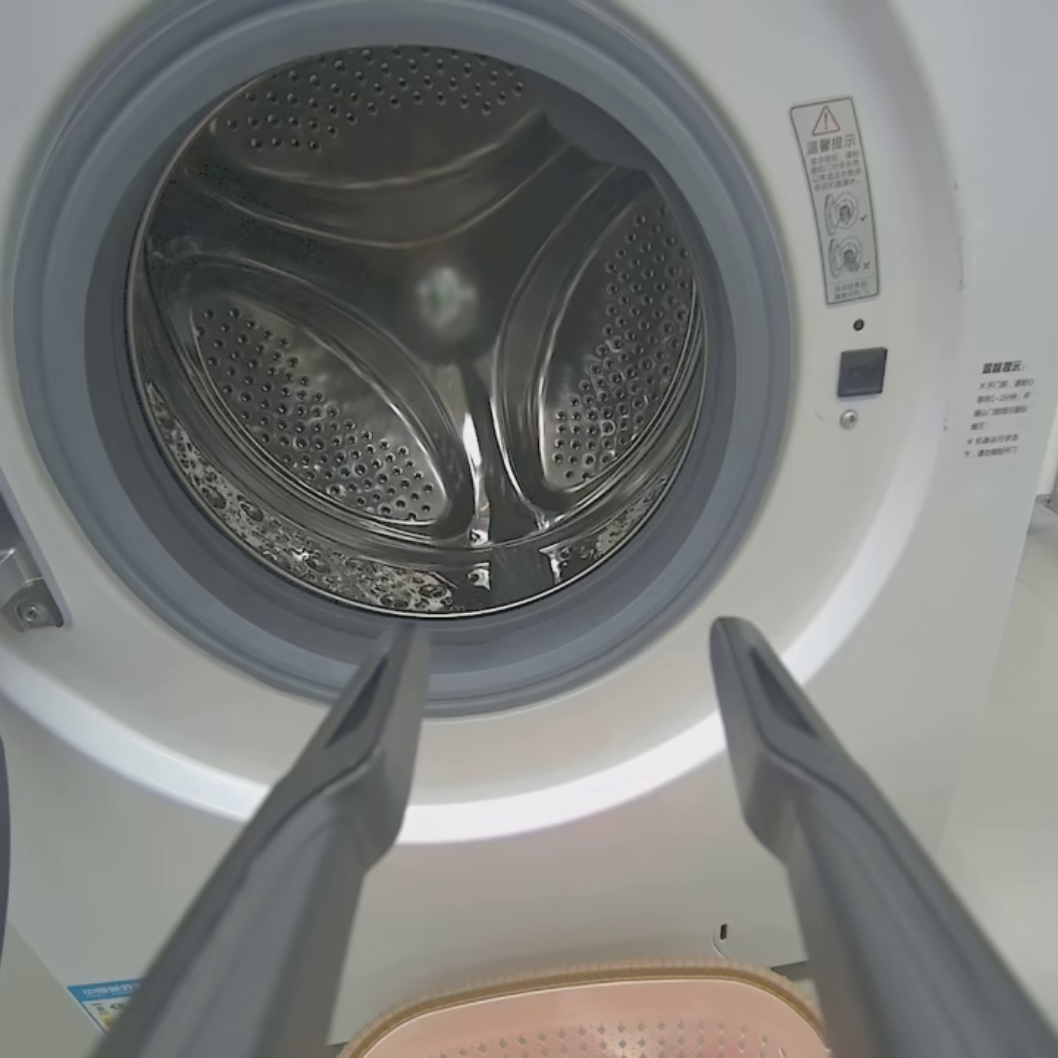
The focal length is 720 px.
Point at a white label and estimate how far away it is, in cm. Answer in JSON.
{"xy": [822, 119], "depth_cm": 27.8}
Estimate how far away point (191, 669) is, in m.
0.363
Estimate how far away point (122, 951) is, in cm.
44.4
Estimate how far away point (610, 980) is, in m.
0.409
